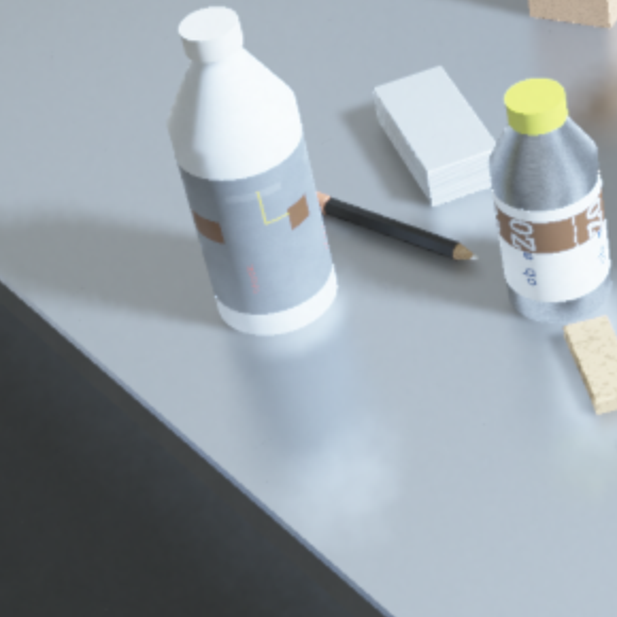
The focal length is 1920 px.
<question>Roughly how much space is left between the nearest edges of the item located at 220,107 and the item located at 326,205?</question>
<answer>about 1.3 in</answer>
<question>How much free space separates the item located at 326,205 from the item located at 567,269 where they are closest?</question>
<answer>about 0.9 in</answer>
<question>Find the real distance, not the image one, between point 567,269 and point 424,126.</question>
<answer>about 6.8 in</answer>
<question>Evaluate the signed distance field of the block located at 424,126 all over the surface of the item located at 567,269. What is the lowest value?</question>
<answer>about 2.9 in</answer>
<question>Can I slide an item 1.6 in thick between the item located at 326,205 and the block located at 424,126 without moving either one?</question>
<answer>nope</answer>
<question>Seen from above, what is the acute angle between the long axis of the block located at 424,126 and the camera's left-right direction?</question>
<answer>about 72 degrees</answer>
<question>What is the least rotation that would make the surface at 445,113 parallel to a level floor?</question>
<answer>about 0 degrees</answer>
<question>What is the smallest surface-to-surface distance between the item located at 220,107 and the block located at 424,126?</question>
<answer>about 2.9 in</answer>
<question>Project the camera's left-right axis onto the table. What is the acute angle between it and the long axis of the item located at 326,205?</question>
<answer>about 39 degrees</answer>
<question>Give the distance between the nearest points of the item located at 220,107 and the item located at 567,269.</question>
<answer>about 3.8 in</answer>
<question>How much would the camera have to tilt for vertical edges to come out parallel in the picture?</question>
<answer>about 40 degrees</answer>
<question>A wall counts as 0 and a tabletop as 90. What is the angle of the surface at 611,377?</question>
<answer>about 90 degrees</answer>
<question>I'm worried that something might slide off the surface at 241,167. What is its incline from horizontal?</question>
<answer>about 90 degrees</answer>
